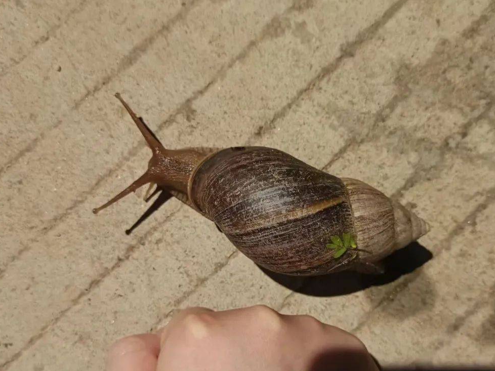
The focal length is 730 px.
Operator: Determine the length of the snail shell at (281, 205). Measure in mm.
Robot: 93
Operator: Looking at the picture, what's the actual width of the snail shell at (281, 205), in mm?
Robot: 38
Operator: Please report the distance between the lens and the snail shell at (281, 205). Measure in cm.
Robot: 24.0
